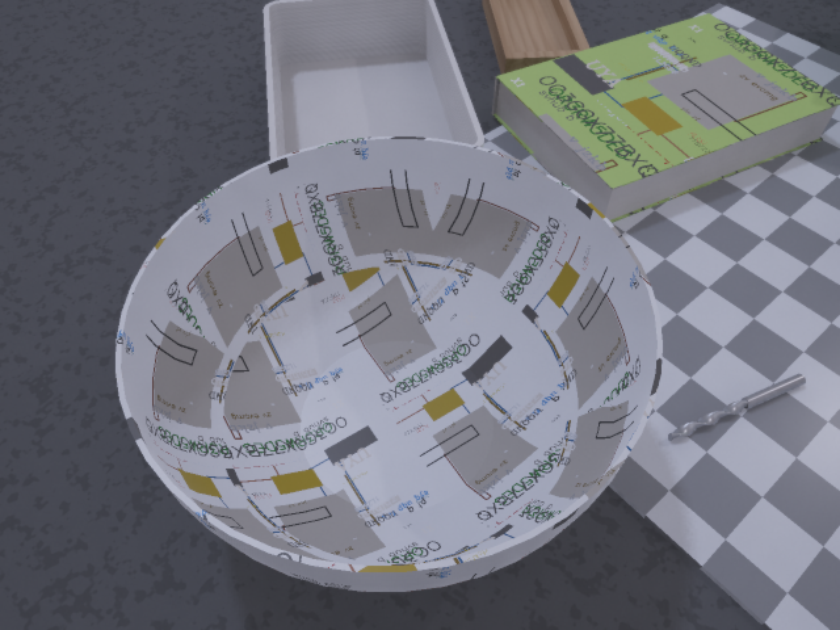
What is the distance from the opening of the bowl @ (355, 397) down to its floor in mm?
80
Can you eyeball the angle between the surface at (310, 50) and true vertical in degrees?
0
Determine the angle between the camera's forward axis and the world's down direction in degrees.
38
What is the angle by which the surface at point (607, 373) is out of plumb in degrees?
26
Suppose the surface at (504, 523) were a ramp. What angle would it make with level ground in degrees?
48
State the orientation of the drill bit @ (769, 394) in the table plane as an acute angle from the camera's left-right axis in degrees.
24
